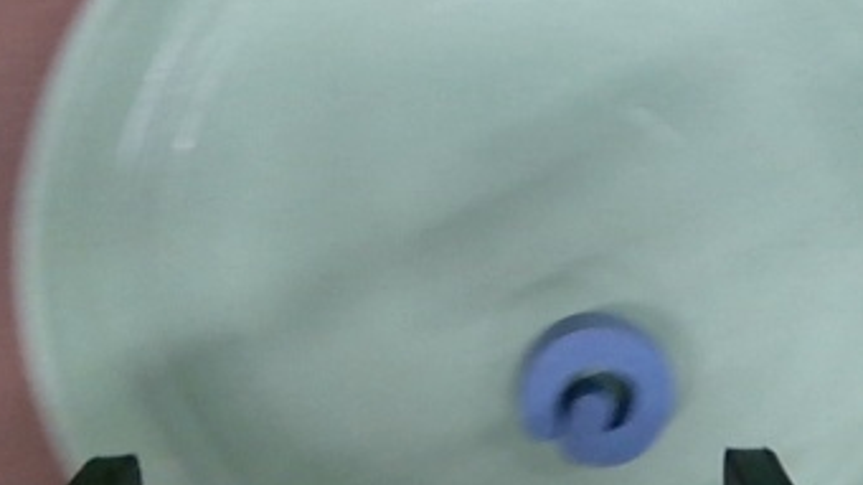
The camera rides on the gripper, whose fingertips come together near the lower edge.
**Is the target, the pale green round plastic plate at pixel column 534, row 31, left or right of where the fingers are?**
right

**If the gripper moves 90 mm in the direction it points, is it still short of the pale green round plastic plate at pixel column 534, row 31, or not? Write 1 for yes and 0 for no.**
0

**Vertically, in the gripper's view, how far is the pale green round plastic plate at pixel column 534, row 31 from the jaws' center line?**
up: 71 mm

